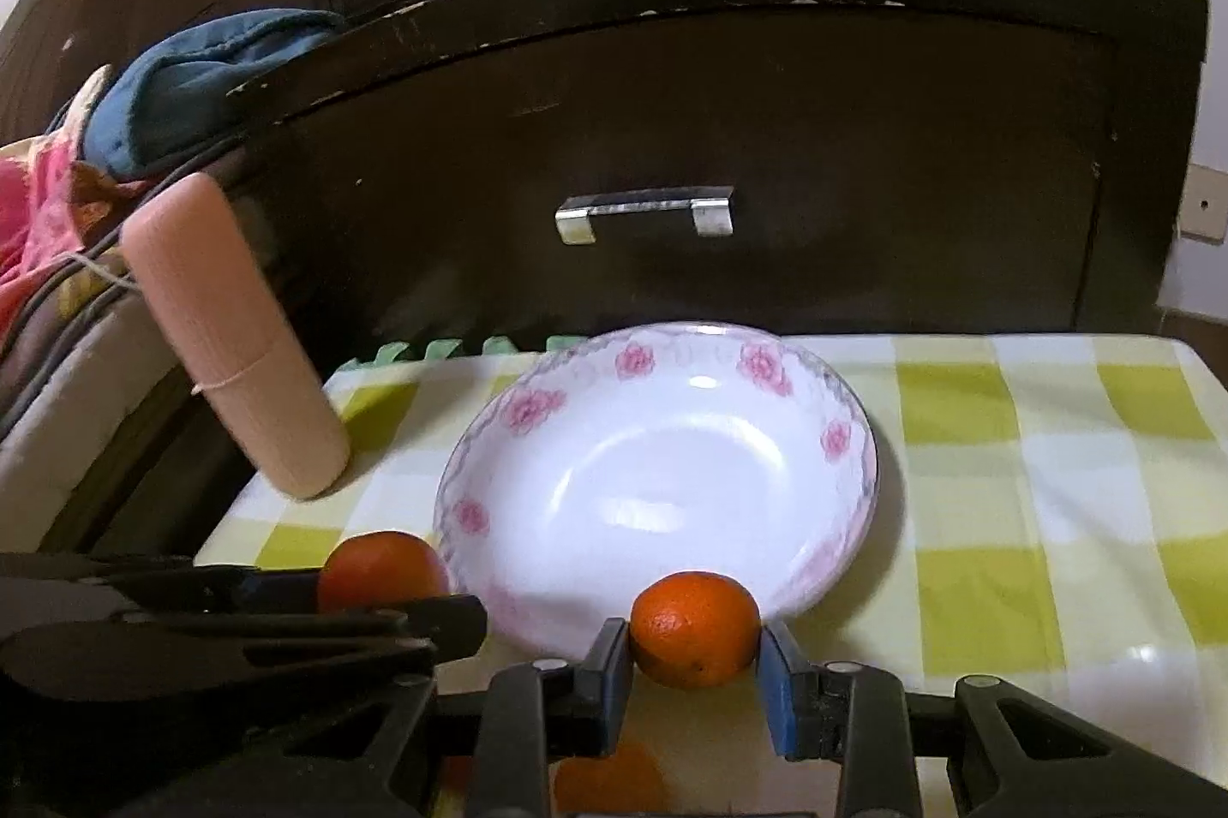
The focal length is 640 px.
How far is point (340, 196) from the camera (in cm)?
33.0
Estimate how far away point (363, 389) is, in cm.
38.4
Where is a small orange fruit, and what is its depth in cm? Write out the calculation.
Position in the image: (692, 625)
Opposite edges: (694, 572), (694, 688)
Span in the image = 688 - 572 = 116 px
True span ~ 2.6 cm
Distance = focal length * true span / span in the image = 640 * 2.6 / 116 = 14.3 cm
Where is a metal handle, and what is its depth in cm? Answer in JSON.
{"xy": [707, 204], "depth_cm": 28.3}
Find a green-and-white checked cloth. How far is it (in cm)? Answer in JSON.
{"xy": [1087, 528], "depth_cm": 23.3}
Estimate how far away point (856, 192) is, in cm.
27.8
